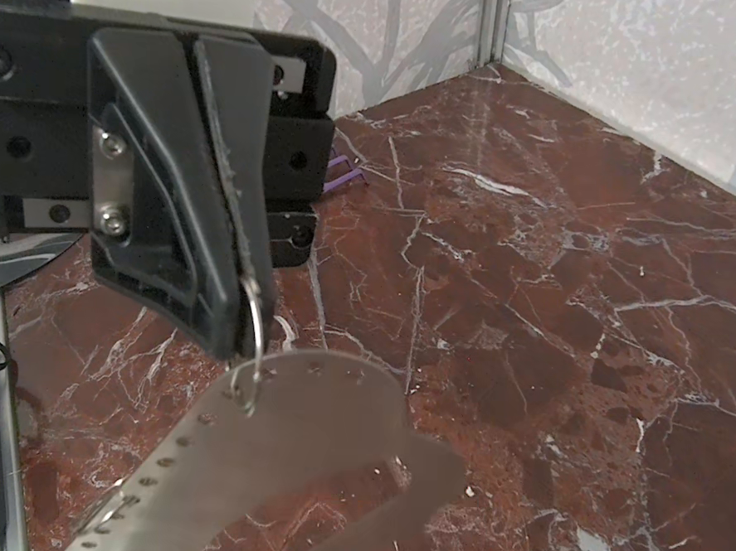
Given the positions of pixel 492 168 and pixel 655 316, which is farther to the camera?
pixel 492 168

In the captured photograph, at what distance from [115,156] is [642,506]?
0.39 m

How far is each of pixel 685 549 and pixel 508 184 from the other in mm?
374

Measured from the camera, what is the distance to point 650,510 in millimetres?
391

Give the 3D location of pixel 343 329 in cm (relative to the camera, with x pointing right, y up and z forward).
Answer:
(-2.5, -4.5, 50.1)

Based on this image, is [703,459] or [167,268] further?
[703,459]

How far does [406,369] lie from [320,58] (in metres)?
0.33

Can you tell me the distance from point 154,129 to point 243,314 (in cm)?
4.5

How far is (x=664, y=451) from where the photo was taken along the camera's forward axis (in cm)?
42.0

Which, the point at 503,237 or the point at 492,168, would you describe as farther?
the point at 492,168

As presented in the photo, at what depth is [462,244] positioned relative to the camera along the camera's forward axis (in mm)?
574

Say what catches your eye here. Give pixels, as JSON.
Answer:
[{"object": "small wire ring", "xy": [258, 330]}, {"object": "keyring", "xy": [276, 467]}]

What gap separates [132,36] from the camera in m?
0.13

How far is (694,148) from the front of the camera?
2.220ft

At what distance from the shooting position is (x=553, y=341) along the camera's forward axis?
48.9 cm

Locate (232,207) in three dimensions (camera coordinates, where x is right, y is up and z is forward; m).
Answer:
(-0.028, 0.013, 0.111)

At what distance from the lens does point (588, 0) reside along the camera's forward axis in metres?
0.73

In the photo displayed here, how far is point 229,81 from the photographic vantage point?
133 millimetres
